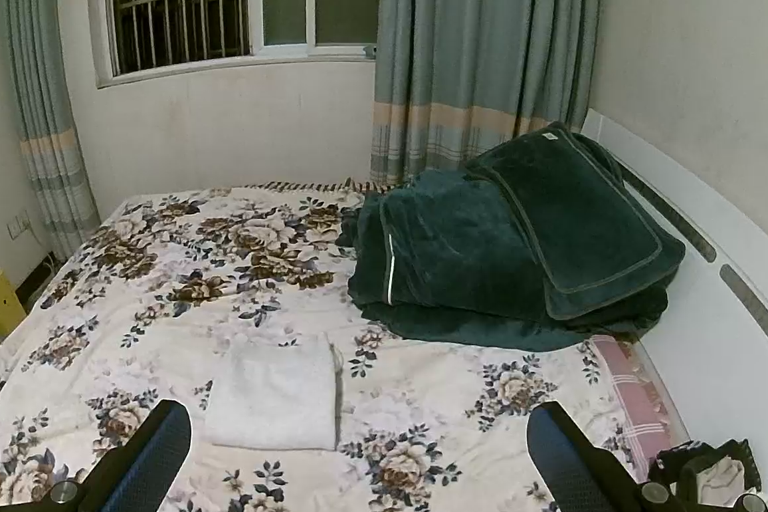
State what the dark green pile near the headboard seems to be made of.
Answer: It seems to be made of a soft, plush fabric.
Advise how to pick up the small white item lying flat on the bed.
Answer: Pinch it gently through all its layers near an edge and lift slowly so it stays folded.
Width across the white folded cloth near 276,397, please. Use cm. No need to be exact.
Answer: 28
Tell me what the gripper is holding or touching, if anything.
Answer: The gripper's fingers are open and don't appear to be holding anything.
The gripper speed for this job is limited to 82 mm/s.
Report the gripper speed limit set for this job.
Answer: 82 mm/s
